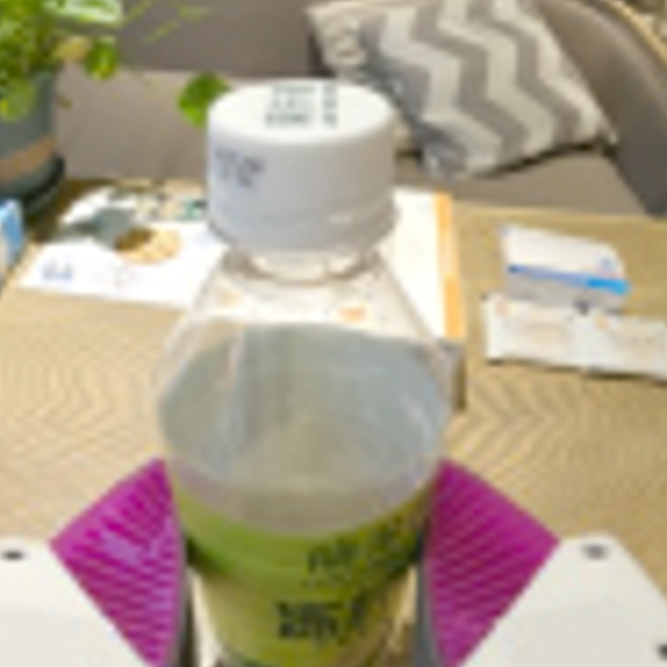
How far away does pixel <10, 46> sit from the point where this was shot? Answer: Pixel <10, 46> sits about 369 mm away.
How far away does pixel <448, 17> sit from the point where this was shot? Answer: Pixel <448, 17> sits about 1097 mm away.
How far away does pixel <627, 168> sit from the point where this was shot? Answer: Pixel <627, 168> sits about 1098 mm away.
